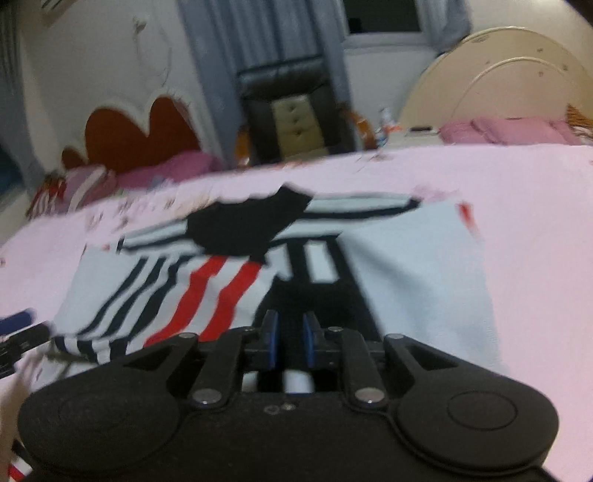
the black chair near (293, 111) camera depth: 46 inches
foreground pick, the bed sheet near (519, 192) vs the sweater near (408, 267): The sweater
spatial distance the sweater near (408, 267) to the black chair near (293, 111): 47 inches
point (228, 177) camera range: 17 inches
